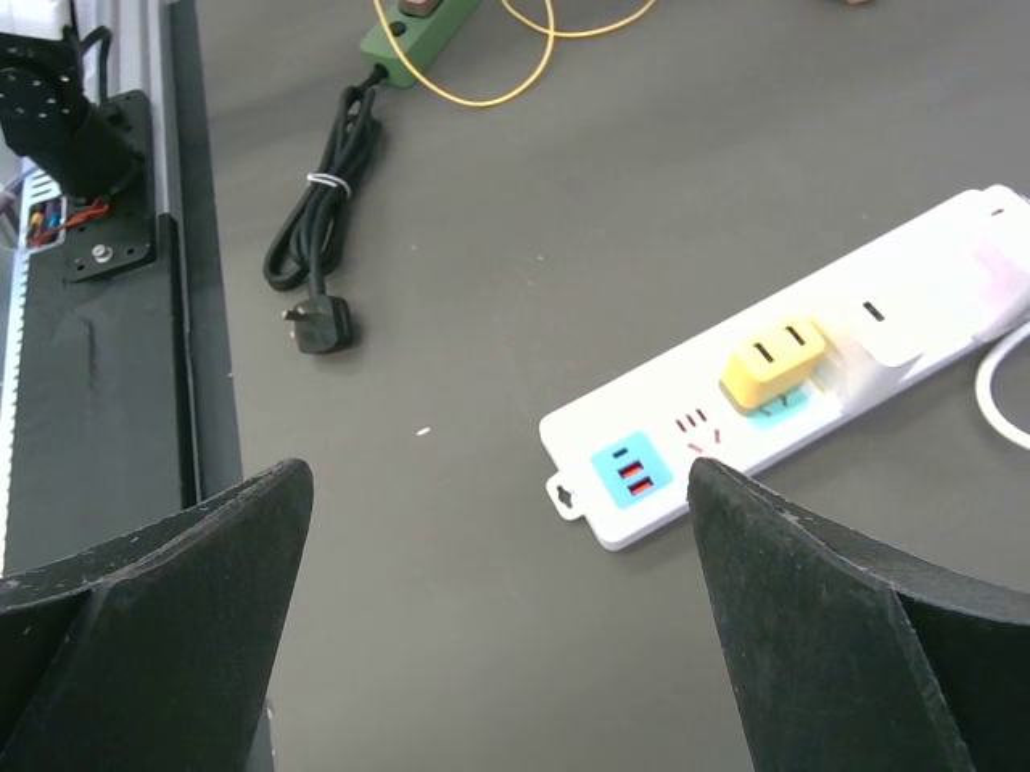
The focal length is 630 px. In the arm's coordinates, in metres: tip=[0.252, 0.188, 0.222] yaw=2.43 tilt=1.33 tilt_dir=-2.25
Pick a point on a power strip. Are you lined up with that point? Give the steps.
Power strip: pixel (927, 293)
Going straight down, the gripper lands at: (550, 600)
Offset right in the picture ~ 0.216 m
Offset up in the picture ~ 0.152 m
Picture right, in the arm's axes = (cos(yaw), sin(yaw)) = (cos(2.43), sin(2.43)) = (-0.757, 0.653)
Picture up, in the arm's axes = (-sin(yaw), cos(yaw)) = (-0.653, -0.757)
Move = offset right * picture right + offset up * picture up = 0.216 * (-0.757, 0.653) + 0.152 * (-0.653, -0.757) = (-0.263, 0.026) m
Target = tip + move = (0.252, 0.188) + (-0.263, 0.026) = (-0.011, 0.214) m
Distance to move = sqrt((-0.263)**2 + 0.026**2) = 0.264 m
Lined up (within 0.02 m)? 0.264 >= 0.02, so no
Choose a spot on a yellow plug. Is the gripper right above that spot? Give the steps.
Yellow plug: pixel (774, 361)
Going straight down, the gripper lands at: (550, 600)
Offset right in the picture ~ 0.114 m
Offset up in the picture ~ 0.096 m
Picture right, in the arm's axes = (cos(yaw), sin(yaw)) = (cos(2.43), sin(2.43)) = (-0.757, 0.653)
Picture up, in the arm's axes = (-sin(yaw), cos(yaw)) = (-0.653, -0.757)
Move = offset right * picture right + offset up * picture up = 0.114 * (-0.757, 0.653) + 0.096 * (-0.653, -0.757) = (-0.149, 0.002) m
Target = tip + move = (0.252, 0.188) + (-0.149, 0.002) = (0.103, 0.190) m
Distance to move = sqrt((-0.149)**2 + 0.002**2) = 0.149 m
Lined up (within 0.02 m)? 0.149 >= 0.02, so no
